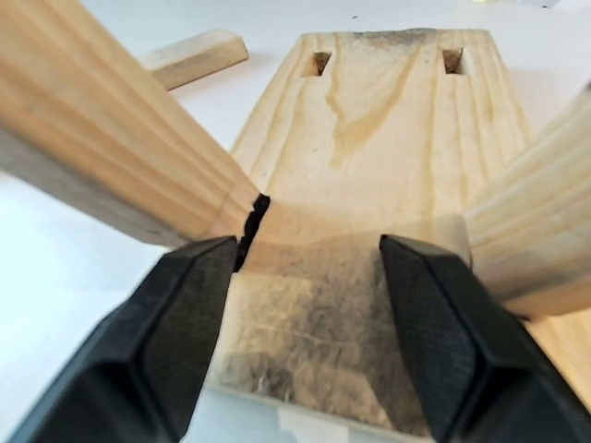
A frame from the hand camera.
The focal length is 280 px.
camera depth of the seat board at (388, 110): 0.142 m
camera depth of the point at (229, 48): 0.225 m
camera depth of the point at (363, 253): 0.100 m
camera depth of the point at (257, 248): 0.108 m
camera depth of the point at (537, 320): 0.079 m
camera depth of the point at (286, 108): 0.150 m
